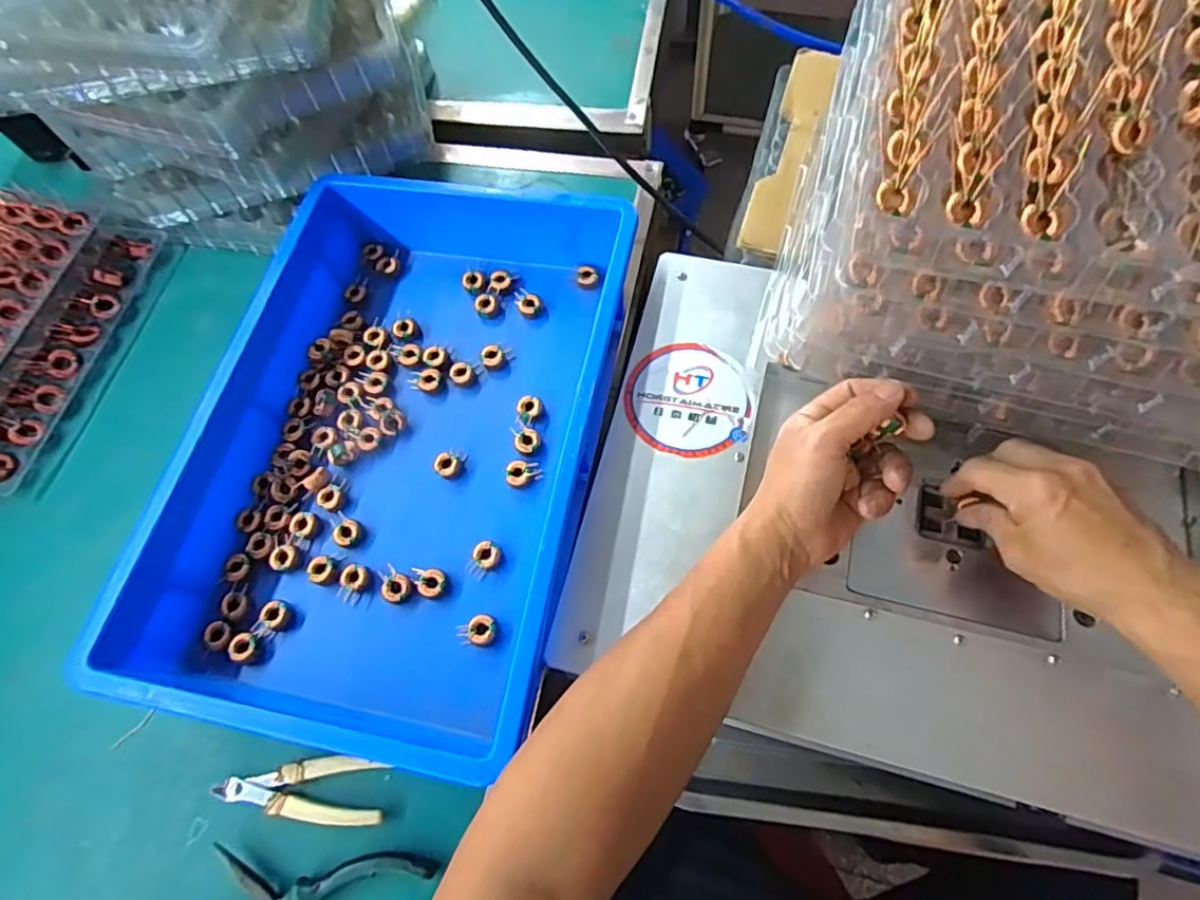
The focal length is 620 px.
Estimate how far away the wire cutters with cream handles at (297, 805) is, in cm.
41.4
